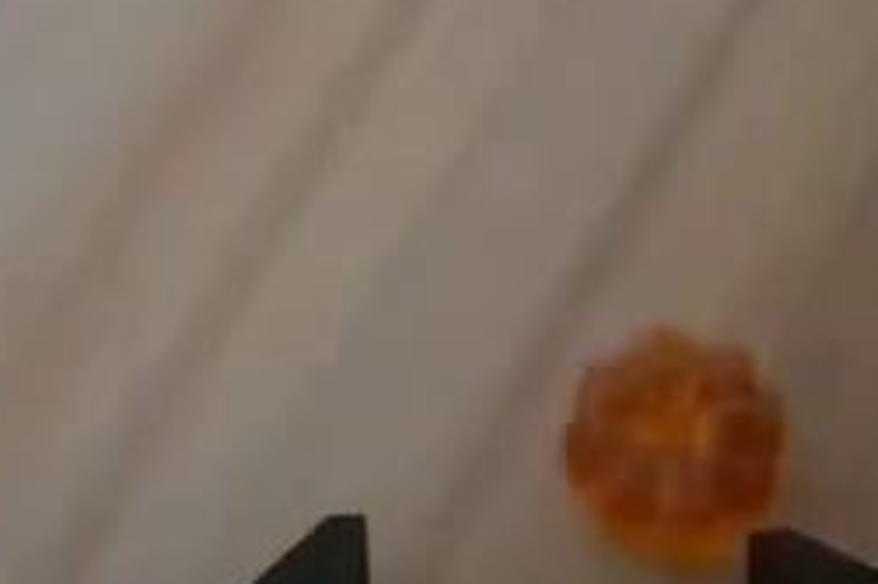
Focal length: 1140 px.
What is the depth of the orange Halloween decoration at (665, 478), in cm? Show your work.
Actual size ≈ 2.5 cm
Edge pixels: (643, 555), (706, 343)
Size in pixels = √((706 − 643)² + (555 − 343)²) = 221 px
Depth = focal length × actual size / size in pixels = 1140 × 2.5 / 221 = 12.9 cm
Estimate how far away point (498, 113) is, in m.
0.144
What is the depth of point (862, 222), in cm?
13.4
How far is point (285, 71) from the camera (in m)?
0.149
